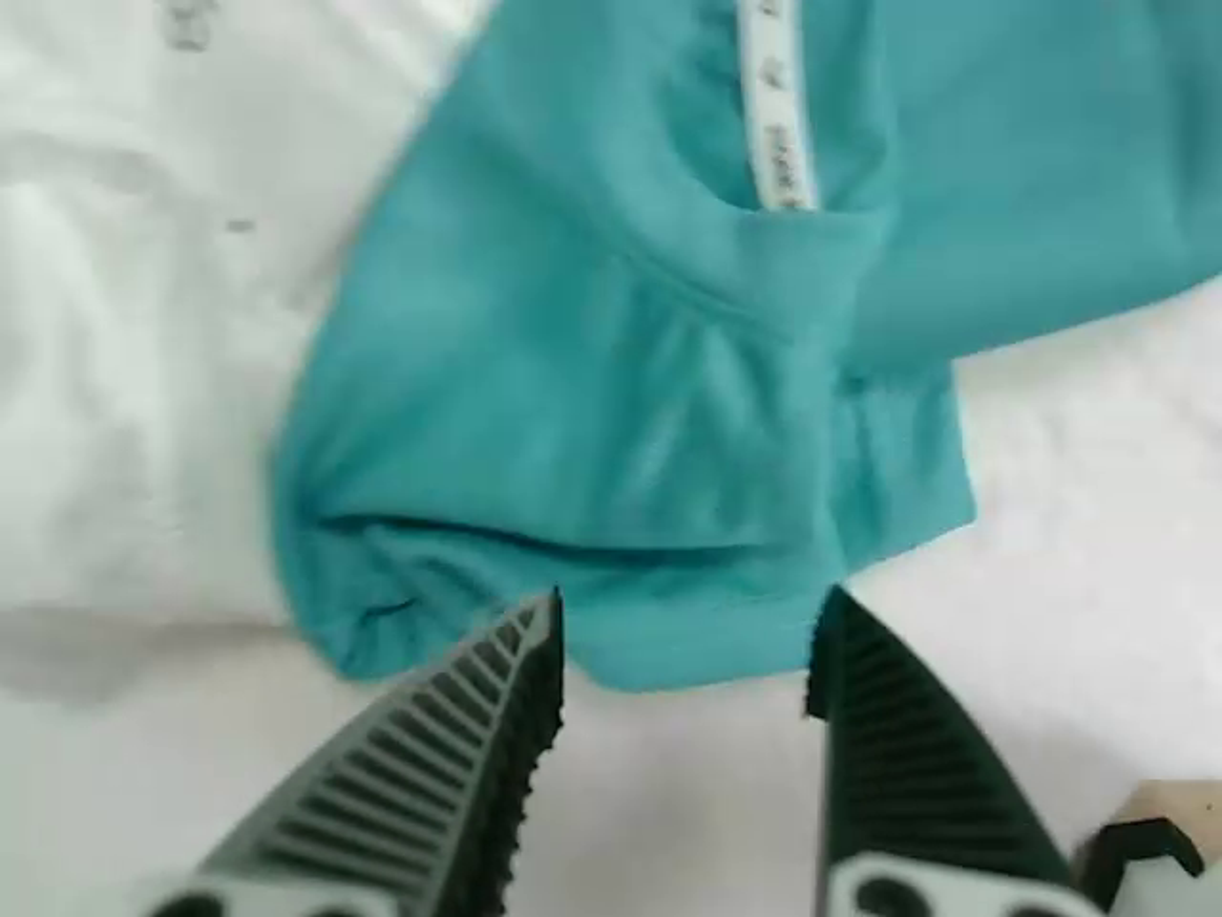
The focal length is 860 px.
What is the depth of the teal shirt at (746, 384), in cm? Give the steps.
Physical size ≈ 12.5 cm
Opposite edges: (746, 98), (746, 675)
Size in pixels = 675 − 98 = 577 px
Distance = focal length × physical size / size in pixels = 860 × 12.5 / 577 = 18.6 cm
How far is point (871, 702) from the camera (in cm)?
10.3
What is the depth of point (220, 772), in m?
0.260
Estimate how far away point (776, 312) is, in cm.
17.5
